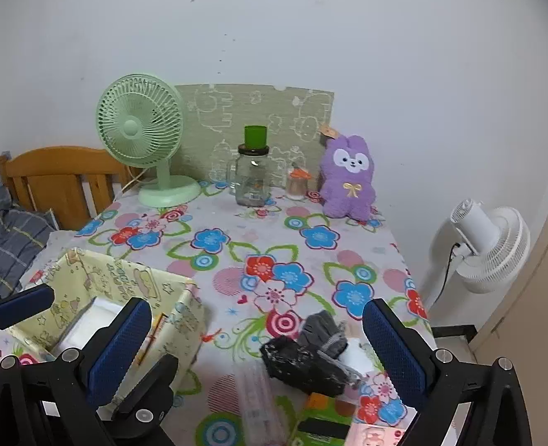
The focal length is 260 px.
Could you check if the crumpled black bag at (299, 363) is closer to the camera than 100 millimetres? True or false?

false

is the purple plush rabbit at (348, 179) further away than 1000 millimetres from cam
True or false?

false

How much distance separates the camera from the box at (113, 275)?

around 268 millimetres

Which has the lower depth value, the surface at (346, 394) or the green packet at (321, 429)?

the green packet at (321, 429)

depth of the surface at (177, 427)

around 188 millimetres

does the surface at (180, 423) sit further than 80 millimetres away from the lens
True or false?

true

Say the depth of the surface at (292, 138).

around 657 millimetres

